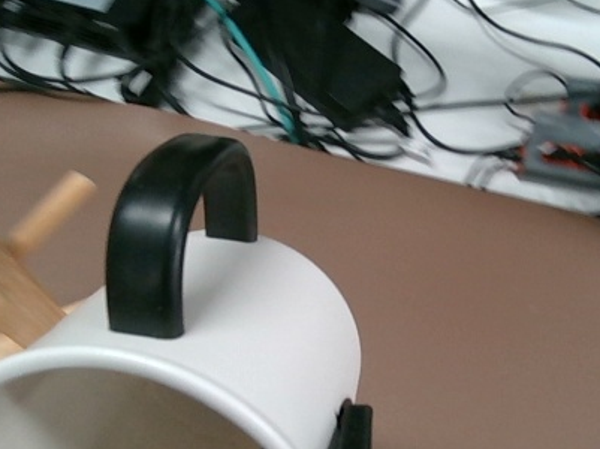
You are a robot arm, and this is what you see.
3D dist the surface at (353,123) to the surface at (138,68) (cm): 21.8
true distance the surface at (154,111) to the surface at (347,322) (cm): 45.5
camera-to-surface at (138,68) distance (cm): 59.4
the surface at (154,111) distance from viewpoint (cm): 58.5
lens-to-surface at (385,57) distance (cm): 60.1
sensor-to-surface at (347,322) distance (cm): 18.1
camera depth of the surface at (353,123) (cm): 58.0
